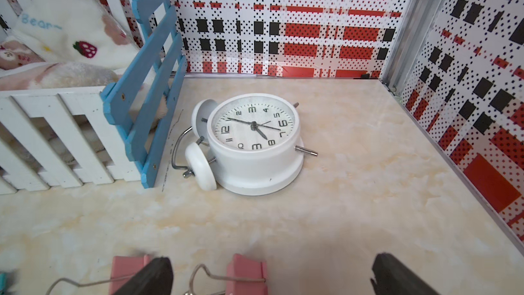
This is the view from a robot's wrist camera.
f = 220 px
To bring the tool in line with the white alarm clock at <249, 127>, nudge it left.
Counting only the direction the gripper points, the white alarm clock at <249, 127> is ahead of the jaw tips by 164mm.
